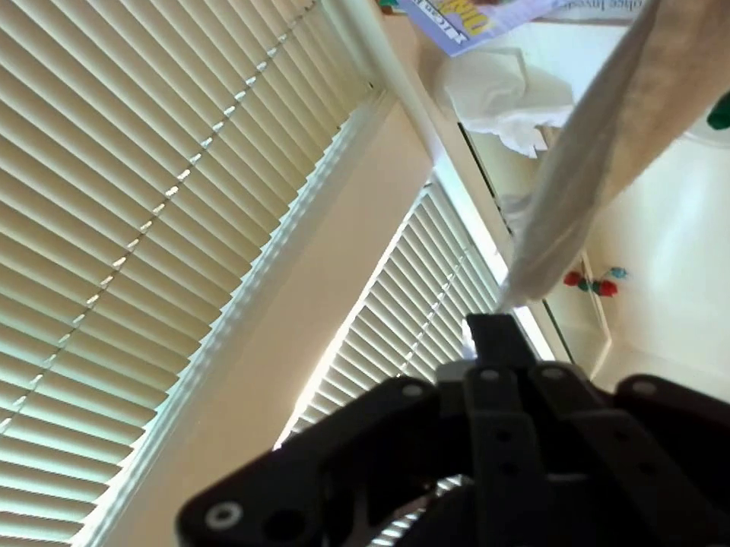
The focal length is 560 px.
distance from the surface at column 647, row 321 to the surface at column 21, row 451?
1472 mm
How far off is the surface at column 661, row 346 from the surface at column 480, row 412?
1730 mm
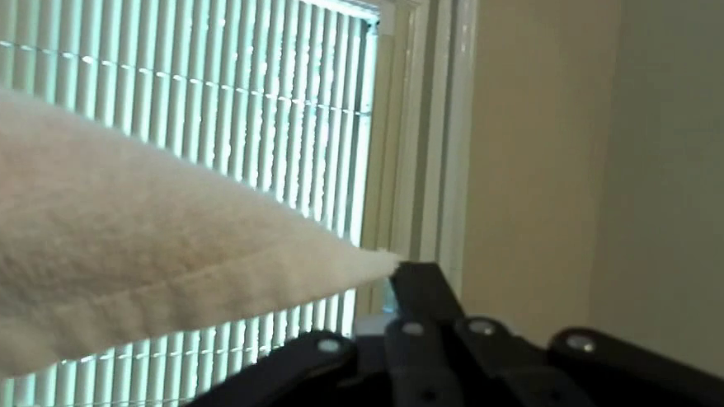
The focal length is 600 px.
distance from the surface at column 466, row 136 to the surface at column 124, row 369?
518 mm
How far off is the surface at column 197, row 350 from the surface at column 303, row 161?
268 mm
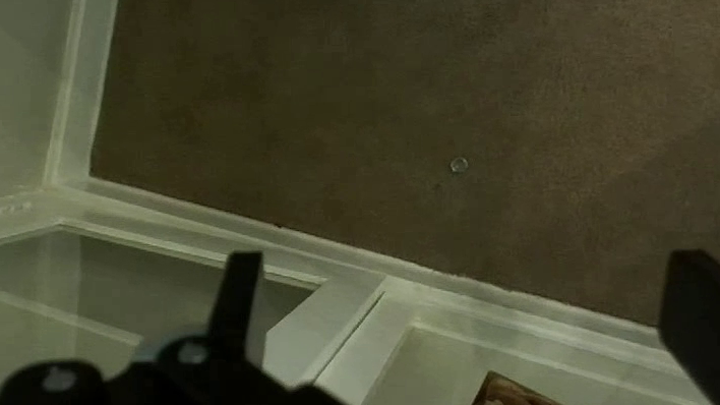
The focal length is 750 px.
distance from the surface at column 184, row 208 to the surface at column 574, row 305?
587 mm
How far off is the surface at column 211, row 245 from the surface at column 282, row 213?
145 mm
